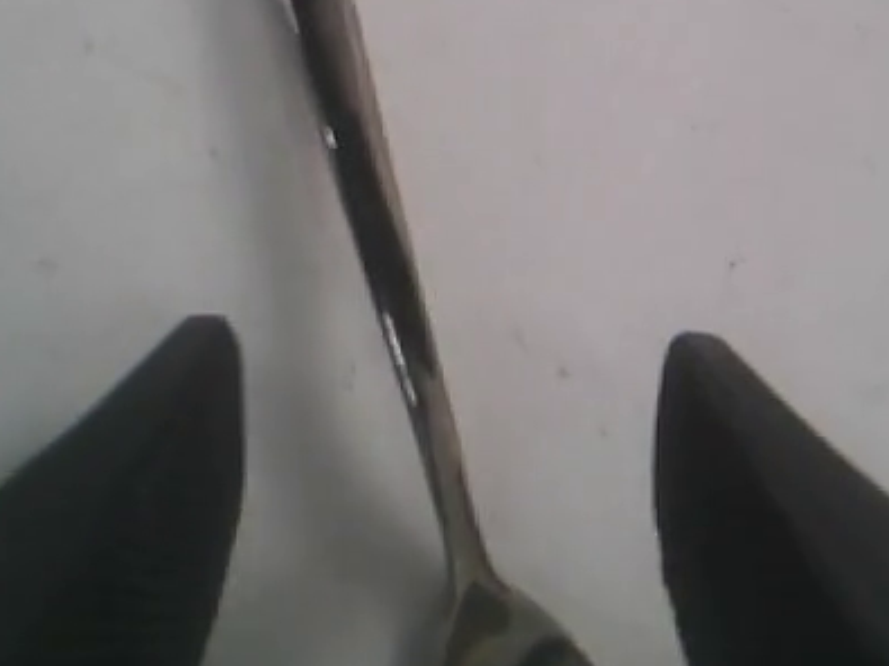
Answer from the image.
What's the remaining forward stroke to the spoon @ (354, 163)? About 2.7cm
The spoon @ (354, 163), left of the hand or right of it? Left
